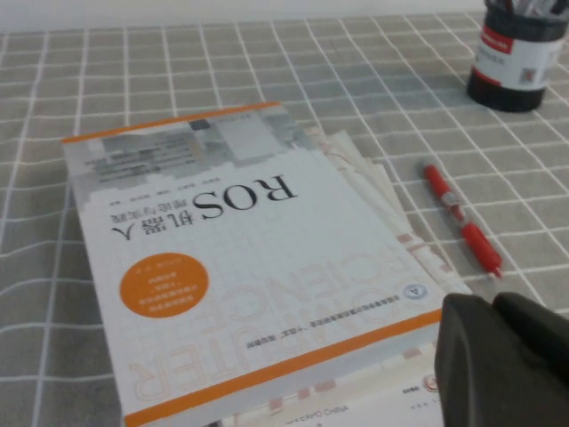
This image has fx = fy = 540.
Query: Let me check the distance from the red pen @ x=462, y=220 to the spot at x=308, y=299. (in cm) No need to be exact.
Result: 19 cm
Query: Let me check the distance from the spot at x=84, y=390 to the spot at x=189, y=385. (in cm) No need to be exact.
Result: 9 cm
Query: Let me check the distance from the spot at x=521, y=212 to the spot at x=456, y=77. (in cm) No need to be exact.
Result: 24 cm
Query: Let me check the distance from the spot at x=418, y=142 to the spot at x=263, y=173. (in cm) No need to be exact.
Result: 20 cm
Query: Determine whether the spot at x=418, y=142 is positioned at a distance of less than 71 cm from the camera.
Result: yes
